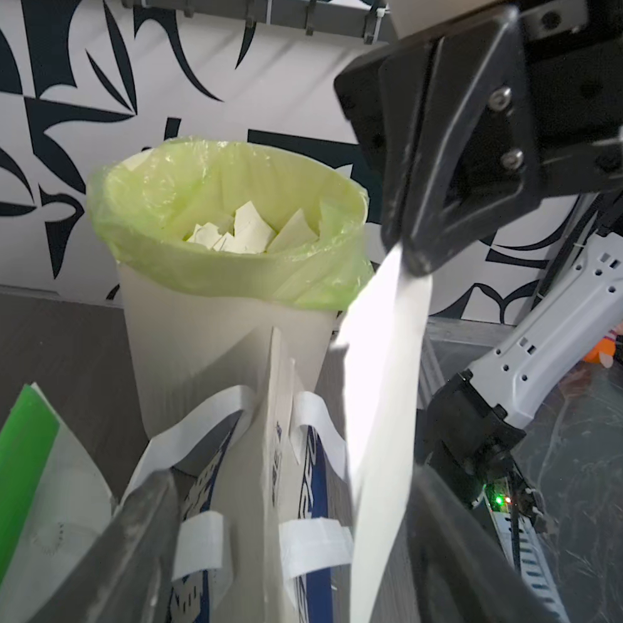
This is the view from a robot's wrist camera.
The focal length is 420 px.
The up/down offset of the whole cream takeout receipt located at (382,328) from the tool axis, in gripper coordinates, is 2.4 centimeters up.
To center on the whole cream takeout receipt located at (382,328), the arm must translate right.
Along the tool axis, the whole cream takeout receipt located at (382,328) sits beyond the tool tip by 2.6 centimeters.
